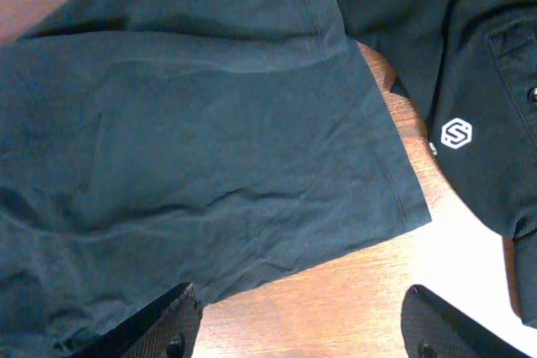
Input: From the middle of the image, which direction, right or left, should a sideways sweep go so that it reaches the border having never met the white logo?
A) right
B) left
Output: B
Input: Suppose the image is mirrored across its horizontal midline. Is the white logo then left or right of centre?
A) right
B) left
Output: A
